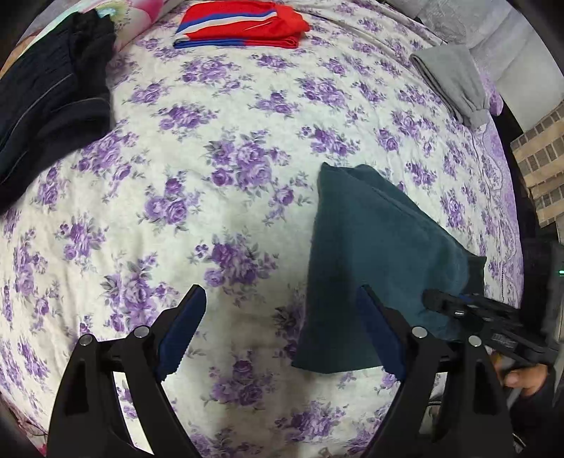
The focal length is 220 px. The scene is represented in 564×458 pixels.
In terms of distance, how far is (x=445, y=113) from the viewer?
0.360 meters

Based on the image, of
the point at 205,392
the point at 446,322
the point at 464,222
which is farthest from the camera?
the point at 464,222

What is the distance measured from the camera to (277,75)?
0.240m

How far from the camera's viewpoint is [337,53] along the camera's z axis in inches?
11.69

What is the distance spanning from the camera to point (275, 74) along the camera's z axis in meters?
0.240

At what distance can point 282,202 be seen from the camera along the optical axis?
0.630 feet

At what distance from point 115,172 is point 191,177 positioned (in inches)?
3.33

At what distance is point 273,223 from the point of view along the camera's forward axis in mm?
186

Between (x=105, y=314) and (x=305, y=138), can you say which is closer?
(x=105, y=314)

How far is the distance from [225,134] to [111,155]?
12.6 cm

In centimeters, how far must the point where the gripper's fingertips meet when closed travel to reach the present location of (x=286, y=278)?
4.6

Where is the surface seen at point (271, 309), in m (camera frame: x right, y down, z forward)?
(-0.007, 0.062, 0.167)

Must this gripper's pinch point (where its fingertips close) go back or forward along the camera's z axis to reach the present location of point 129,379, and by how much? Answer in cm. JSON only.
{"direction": "back", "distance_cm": 8.7}

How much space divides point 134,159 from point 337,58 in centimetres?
36.8

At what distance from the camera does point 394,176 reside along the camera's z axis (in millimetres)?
238

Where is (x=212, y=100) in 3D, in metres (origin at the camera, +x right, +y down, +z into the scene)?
(-0.077, -0.152, 0.207)

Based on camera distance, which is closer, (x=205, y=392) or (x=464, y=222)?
(x=205, y=392)

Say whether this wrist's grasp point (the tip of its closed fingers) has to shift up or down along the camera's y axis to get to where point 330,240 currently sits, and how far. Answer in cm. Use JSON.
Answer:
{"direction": "up", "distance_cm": 2.8}

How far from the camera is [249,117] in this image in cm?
21.1

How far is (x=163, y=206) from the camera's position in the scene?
0.555 feet

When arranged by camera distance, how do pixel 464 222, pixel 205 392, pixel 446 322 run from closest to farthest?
1. pixel 205 392
2. pixel 446 322
3. pixel 464 222

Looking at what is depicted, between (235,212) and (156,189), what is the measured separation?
7.7 centimetres

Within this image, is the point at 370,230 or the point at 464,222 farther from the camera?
the point at 464,222

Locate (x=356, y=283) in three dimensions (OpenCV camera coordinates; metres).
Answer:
(0.063, 0.042, 0.169)

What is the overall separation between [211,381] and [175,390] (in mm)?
35

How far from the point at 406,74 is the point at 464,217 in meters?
0.360

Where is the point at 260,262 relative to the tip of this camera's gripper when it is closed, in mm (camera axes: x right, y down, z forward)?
(-16, -11, 45)
